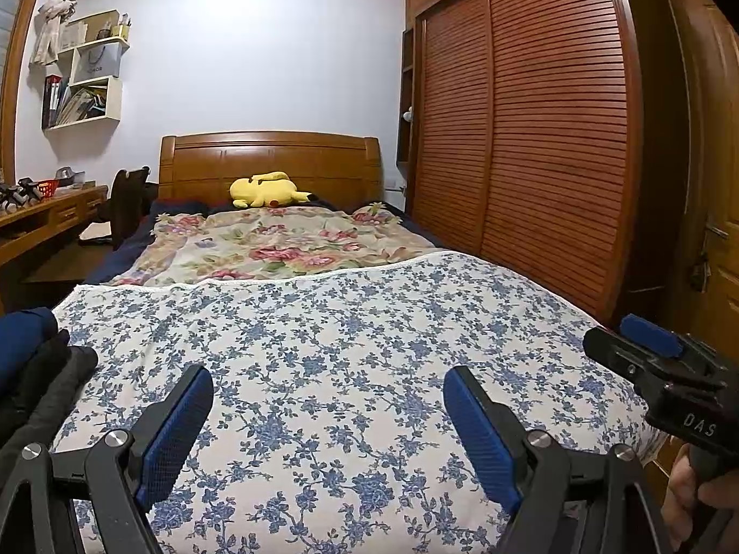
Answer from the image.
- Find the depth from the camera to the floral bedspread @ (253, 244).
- 52.8 inches
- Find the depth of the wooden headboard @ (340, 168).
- 80.7 inches
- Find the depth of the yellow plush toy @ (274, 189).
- 70.7 inches
